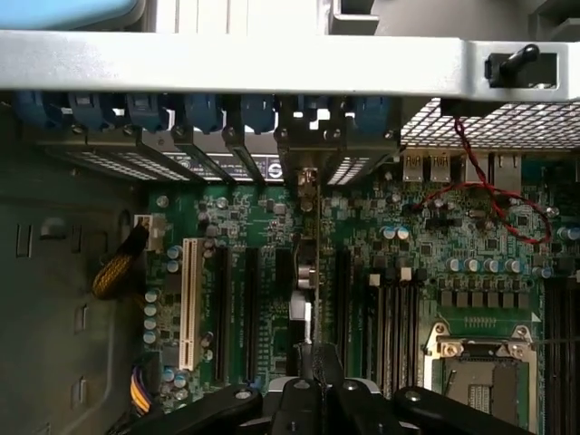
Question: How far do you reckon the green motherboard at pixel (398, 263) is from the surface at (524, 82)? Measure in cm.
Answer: 16.0

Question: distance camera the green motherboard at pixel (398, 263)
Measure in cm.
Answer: 24.3

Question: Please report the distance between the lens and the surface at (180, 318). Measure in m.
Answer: 0.233

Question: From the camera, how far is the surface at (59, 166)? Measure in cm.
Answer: 16.6

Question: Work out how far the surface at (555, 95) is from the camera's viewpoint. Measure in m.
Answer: 0.097

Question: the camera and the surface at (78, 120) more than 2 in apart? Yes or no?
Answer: Yes.

